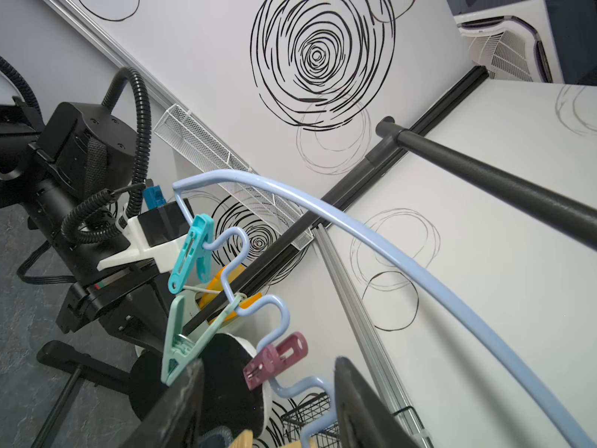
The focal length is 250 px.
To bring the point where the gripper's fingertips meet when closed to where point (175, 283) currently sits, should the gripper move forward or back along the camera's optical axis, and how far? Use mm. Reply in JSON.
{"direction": "forward", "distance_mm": 84}

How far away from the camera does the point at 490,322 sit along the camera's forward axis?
40.6cm

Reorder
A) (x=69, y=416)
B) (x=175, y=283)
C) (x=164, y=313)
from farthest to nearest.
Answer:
(x=69, y=416) > (x=164, y=313) > (x=175, y=283)

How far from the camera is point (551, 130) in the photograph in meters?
0.491

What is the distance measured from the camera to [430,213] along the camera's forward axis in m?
0.568

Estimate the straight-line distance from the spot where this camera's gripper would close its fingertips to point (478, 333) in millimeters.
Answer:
89

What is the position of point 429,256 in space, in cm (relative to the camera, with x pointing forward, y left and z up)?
(52.0, -24.9, -5.8)

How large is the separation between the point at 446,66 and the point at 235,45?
503mm

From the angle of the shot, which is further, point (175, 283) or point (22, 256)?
point (22, 256)

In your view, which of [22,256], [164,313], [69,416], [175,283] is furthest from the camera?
[22,256]

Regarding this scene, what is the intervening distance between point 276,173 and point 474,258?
458 mm

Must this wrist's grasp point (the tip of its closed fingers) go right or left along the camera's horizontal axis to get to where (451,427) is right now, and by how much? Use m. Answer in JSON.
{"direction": "right", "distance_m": 0.218}

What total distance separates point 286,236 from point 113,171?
0.207 metres

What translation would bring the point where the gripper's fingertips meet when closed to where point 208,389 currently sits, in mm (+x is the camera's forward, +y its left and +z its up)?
(100, 62, -74)

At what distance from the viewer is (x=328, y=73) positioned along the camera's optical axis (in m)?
0.592

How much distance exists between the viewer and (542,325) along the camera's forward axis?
0.370 m

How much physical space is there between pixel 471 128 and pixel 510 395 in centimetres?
49.1

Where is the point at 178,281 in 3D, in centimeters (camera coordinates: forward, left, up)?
(17.5, 8.9, -4.0)

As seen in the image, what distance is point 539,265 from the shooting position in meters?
0.403

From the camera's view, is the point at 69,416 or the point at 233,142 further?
the point at 233,142

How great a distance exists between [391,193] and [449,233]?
18.7cm

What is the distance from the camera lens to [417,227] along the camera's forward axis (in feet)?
1.875

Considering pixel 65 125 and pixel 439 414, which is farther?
pixel 439 414

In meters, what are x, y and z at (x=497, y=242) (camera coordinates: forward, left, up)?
(0.455, -0.322, -0.028)

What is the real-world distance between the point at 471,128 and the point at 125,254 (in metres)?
0.706

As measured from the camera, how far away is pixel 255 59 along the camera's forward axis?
0.540m

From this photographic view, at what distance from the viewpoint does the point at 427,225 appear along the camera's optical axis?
0.559m
